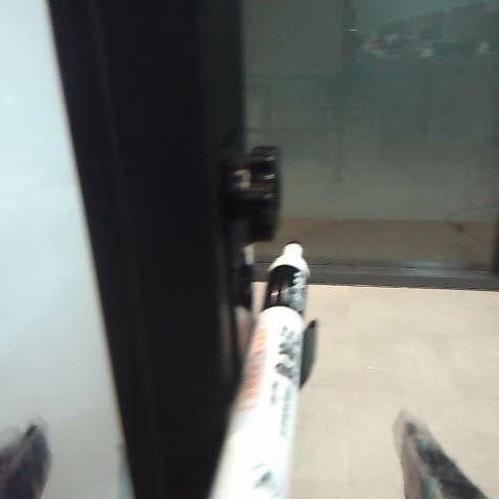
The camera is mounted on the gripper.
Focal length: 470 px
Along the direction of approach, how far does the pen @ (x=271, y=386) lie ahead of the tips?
Something like 1.8 centimeters.
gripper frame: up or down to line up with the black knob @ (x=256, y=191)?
Move the gripper up.
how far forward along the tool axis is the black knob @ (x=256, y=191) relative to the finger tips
Looks like 3.0 centimeters.
